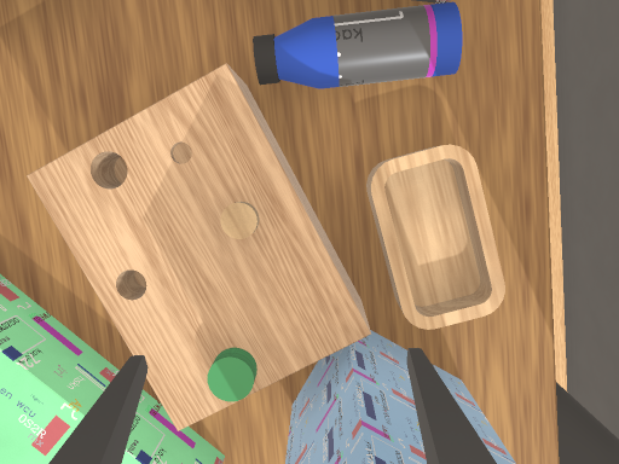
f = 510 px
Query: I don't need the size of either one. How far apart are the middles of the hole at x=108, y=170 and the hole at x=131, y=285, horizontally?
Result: 2.6 inches.
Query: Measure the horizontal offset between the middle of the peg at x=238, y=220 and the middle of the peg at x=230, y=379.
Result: 3.5 inches.
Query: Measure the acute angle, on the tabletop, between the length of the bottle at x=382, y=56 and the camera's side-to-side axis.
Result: 6 degrees.
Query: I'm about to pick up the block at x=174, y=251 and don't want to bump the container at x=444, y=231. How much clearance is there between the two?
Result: 0.9 inches.
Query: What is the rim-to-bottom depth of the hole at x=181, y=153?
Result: 0.2 inches.
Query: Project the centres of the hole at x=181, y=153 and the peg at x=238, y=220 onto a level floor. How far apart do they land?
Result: 1.9 inches.
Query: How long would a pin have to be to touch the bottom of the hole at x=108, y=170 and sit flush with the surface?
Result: 1.3 inches.
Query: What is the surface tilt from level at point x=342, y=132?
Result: 0 degrees.
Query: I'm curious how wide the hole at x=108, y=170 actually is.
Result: 0.8 inches.
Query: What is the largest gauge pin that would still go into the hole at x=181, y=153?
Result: 0.5 inches.
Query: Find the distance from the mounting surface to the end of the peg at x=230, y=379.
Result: 0.6 inches.
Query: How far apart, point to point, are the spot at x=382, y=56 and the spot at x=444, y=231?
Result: 4.9 inches.
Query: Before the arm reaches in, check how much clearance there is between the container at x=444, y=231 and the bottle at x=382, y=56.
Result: 1.8 inches.
